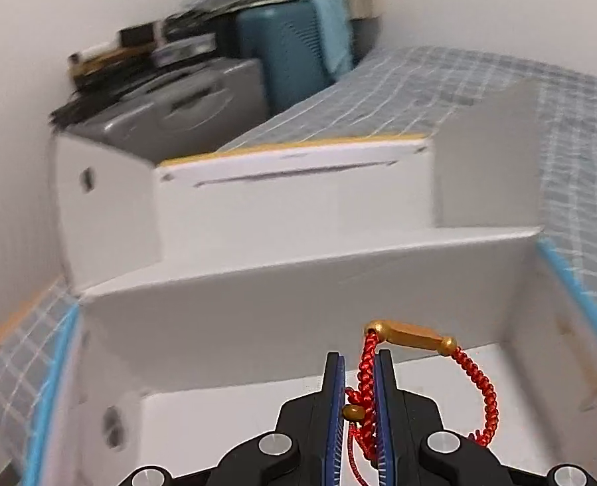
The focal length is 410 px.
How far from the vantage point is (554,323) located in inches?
9.55

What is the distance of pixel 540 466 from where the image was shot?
0.228 meters

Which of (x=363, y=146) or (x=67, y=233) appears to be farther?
(x=363, y=146)

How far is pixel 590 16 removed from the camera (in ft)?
2.598

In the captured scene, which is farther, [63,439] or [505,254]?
[505,254]

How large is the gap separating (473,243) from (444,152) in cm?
22.9

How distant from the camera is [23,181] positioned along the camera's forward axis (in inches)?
29.05

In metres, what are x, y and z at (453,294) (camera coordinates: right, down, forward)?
(0.114, 0.037, 0.285)

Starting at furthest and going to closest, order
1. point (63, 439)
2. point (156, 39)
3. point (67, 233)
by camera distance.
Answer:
point (156, 39)
point (67, 233)
point (63, 439)

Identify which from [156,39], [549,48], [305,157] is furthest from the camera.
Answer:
[549,48]

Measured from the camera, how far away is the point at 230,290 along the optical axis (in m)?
0.267

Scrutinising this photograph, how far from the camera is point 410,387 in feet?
1.006

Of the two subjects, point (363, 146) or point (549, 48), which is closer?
point (363, 146)

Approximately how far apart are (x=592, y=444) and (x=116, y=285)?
34.0cm

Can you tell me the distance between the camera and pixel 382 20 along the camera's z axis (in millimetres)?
1174

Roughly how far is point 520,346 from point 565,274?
0.097m

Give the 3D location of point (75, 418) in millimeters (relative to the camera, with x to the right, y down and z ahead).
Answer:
(-145, 106, 213)

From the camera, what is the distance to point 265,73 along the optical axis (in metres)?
0.938

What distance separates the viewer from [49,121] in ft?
2.463

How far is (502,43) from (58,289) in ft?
4.036

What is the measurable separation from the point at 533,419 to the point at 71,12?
1050 mm

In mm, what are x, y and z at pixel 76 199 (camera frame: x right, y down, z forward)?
(-173, -35, 283)

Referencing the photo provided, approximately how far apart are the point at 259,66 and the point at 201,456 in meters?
0.845
